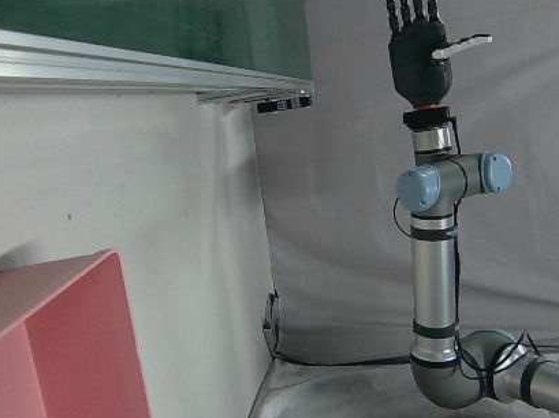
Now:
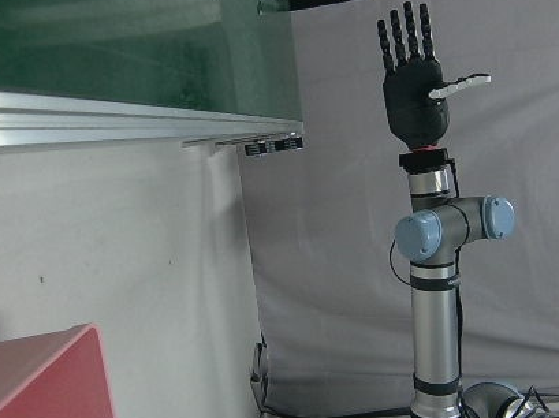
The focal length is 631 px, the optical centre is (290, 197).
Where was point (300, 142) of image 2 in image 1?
[309, 101]
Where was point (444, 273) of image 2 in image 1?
[443, 224]
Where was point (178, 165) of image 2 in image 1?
[193, 121]
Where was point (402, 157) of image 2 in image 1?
[406, 115]
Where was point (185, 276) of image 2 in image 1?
[199, 225]
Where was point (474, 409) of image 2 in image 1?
[471, 352]
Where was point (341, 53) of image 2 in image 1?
[351, 15]
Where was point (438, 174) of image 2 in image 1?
[440, 131]
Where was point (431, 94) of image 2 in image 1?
[434, 54]
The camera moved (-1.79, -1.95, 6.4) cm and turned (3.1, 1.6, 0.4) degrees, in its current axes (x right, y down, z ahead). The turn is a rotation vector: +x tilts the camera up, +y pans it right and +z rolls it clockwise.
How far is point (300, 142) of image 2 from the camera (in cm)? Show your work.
Same point in image 1: (309, 101)
Lens distortion: small
With the camera's turn undone = (309, 101) rotated by (-3.1, -1.6, -0.4) degrees = (291, 136)
Disparity in x = 291 - 300 = -9 px, too small to triangulate
Depth ≈ 126.4 cm
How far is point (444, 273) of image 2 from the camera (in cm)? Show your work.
Same point in image 1: (443, 224)
Lens distortion: small
With the camera's turn undone = (443, 224) rotated by (-3.1, -1.6, -0.4) degrees = (425, 257)
Disparity in x = 425 - 444 = -19 px
Pixels from centre = 425 - 290 = 135 px
Depth = (focal length · move right - pixels from centre · move ahead) / disparity = (631 · (-1.79) - 135 · 6.4) / (-19) = (-1129.49 - 864) / (-19) = -1993.49 / (-19) = 104.9 cm
